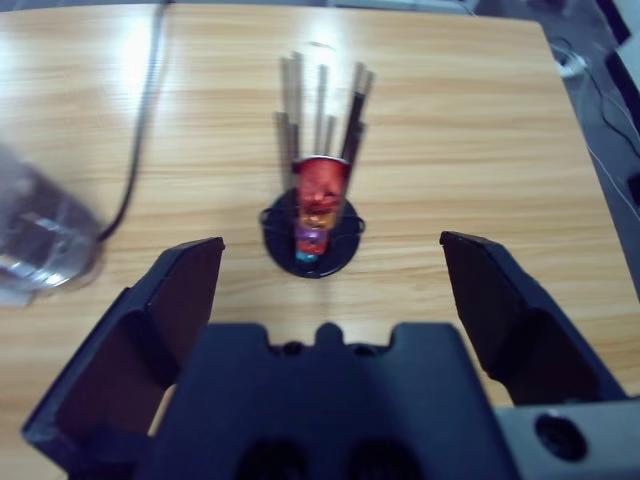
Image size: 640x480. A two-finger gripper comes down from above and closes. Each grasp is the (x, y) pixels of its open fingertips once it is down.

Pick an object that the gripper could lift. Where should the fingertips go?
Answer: [[277, 183], [364, 189]]

